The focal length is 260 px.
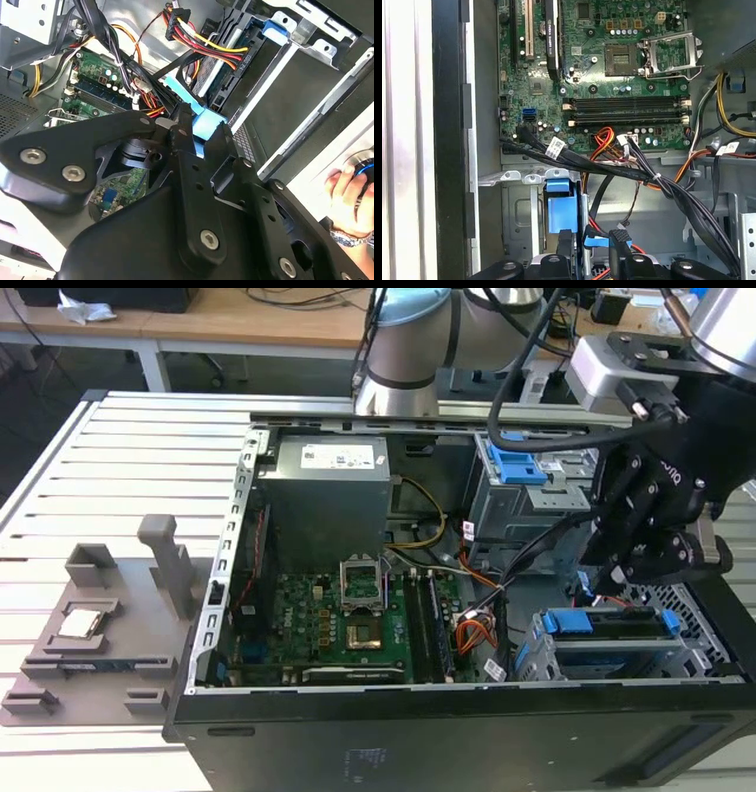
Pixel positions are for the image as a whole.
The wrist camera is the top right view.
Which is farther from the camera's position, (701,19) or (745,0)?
(701,19)

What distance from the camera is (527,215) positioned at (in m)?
0.344

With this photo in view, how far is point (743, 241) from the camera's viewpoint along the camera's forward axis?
0.615 ft

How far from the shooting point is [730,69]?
12.02 inches

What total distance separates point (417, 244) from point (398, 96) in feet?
0.658

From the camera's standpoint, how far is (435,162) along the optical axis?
17.7 cm

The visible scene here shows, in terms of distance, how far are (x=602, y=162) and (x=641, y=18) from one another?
201 mm

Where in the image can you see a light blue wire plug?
(596, 240)

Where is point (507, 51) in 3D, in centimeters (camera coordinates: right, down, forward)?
(-7.8, -11.3, 33.8)

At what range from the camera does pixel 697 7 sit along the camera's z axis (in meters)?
0.319

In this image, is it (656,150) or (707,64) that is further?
(656,150)

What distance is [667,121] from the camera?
1.087 feet

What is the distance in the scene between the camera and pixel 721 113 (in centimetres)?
30.9

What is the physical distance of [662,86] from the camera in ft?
1.100

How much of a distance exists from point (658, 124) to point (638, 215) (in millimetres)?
123

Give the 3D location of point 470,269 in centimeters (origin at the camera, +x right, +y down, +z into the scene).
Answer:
(-6.7, 8.8, 17.9)

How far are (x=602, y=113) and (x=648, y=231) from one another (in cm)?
16.8
